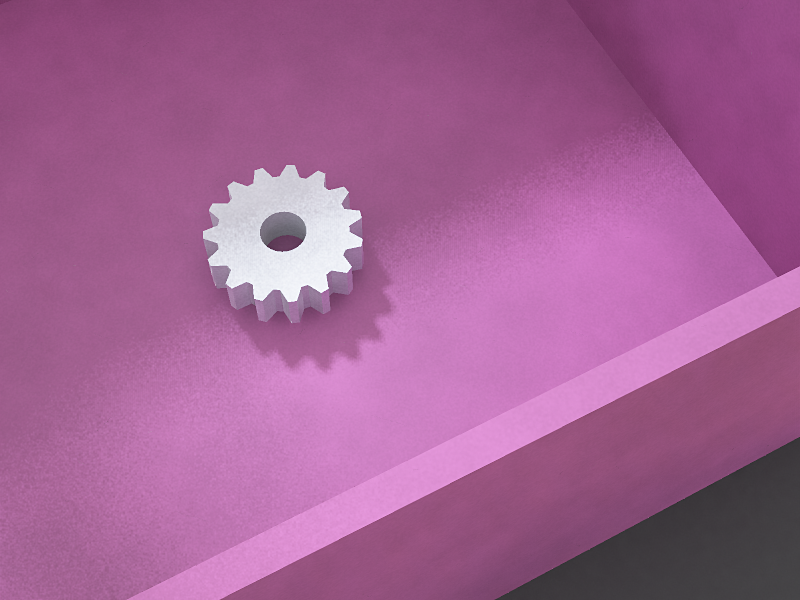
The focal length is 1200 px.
* **distance from camera to the gear seen at column 287, row 270:** 344 mm
* **the spot at column 26, row 320 distance from viewpoint:** 351 mm
* **camera-to-spot at column 599, row 522 distance:** 300 mm
* **the spot at column 226, row 282 distance from lens:** 342 mm
* **3D distance between the gear seen at column 287, row 270 and the spot at column 102, row 529:** 88 mm
